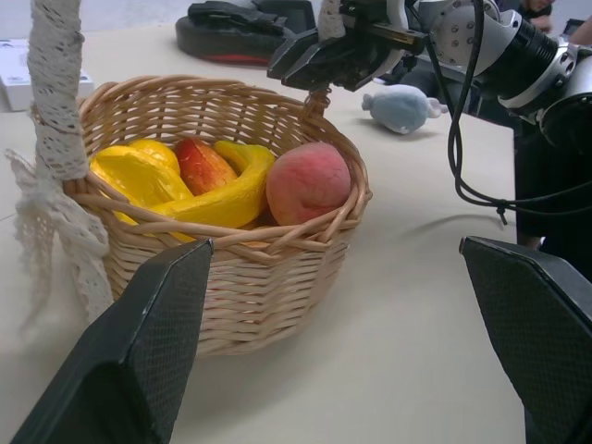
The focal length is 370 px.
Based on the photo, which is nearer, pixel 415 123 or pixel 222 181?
pixel 222 181

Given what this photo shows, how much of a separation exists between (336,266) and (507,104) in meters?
0.235

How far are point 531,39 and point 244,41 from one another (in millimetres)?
511

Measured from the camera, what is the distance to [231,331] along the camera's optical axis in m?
0.201

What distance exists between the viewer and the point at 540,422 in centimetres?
6.8

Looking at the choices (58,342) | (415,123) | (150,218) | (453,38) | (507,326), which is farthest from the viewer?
(415,123)

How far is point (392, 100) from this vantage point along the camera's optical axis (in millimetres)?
542

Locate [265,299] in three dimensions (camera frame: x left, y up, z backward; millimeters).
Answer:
(16, -40, -193)

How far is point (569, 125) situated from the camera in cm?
30.9

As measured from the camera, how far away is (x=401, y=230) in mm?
364

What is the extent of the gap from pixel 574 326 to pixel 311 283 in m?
0.160

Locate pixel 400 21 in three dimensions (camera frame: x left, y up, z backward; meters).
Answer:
(-0.069, 0.132, -0.237)

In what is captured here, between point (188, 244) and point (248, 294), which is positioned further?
point (248, 294)

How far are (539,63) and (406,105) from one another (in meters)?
0.257

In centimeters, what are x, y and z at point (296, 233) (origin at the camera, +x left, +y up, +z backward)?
(0.0, -0.5, -17.5)

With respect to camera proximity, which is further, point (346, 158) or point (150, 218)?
point (346, 158)

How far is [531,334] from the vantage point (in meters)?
0.070

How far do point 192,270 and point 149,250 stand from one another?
0.286 ft

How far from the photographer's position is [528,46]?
28.9cm

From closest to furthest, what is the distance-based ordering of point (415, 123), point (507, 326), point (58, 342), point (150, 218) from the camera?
point (507, 326) < point (150, 218) < point (58, 342) < point (415, 123)

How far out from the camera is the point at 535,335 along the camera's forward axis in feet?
0.228

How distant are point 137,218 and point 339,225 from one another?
0.333 ft

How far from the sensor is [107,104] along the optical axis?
244 mm
